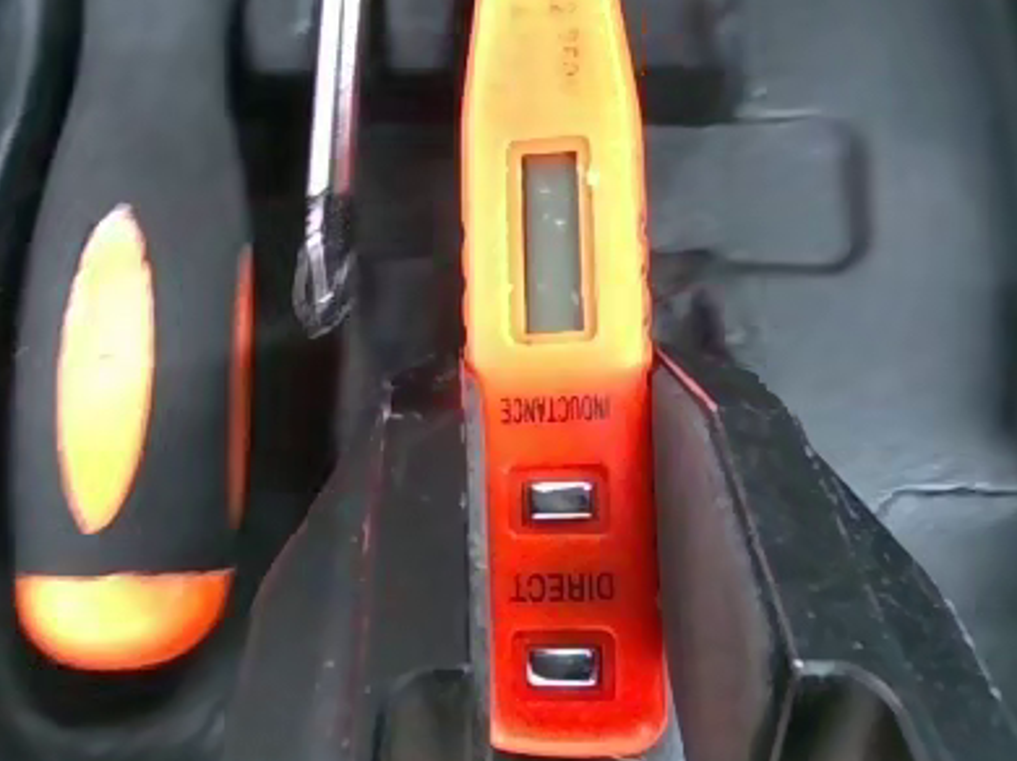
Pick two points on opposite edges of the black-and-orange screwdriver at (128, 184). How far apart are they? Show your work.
Real size ≈ 1.9 cm
Edge pixels: (51, 182), (244, 189)
Size in the image = √((244 - 51)² + (189 - 182)²) = 193 px
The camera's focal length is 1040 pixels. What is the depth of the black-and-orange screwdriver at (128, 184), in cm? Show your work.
Distance = focal length × real size / size in the image = 1040 × 1.9 / 193 = 10.2 cm
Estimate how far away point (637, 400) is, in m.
0.09
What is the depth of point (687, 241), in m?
0.12
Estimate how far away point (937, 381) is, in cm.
11.6
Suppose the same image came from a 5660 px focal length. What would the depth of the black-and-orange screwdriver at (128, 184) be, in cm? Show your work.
Distance = focal length × real size / size in the image = 5660 × 1.9 / 193 = 55.7 cm
